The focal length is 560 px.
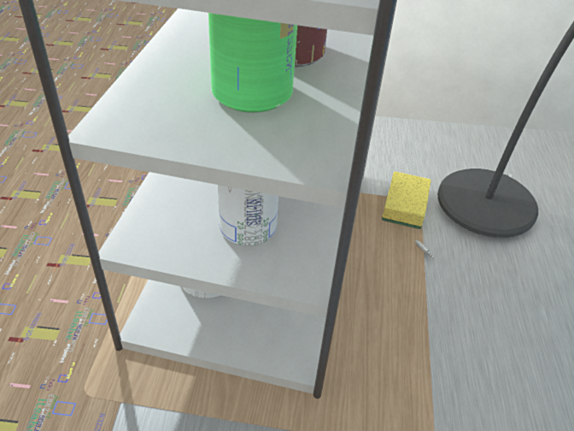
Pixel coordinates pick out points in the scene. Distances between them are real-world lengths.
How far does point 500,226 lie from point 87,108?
5.818ft

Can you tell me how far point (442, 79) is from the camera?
1.250 metres

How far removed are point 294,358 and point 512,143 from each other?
0.470 metres

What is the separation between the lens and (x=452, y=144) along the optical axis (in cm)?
109.0

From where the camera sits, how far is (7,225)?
5.645 feet

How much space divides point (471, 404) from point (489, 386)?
0.038m

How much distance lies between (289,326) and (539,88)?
480mm

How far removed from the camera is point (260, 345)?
72.0 centimetres

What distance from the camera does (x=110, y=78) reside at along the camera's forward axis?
2.374m

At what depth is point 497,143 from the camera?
3.613ft

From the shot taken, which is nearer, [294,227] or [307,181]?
[307,181]

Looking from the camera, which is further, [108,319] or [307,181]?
[108,319]

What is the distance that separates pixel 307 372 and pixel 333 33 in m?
0.411

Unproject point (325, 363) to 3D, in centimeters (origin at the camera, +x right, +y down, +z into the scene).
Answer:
(4.2, 16.5, 63.5)

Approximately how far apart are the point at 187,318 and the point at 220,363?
0.271ft

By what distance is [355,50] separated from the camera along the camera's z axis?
2.133ft

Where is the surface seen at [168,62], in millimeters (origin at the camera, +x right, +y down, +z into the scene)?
(-128, -165, 609)

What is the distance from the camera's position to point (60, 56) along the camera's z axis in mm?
2484

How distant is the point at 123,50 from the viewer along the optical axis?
8.366 ft

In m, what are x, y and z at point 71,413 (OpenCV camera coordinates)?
(-0.502, 0.460, 1.298)

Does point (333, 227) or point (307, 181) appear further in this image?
point (333, 227)
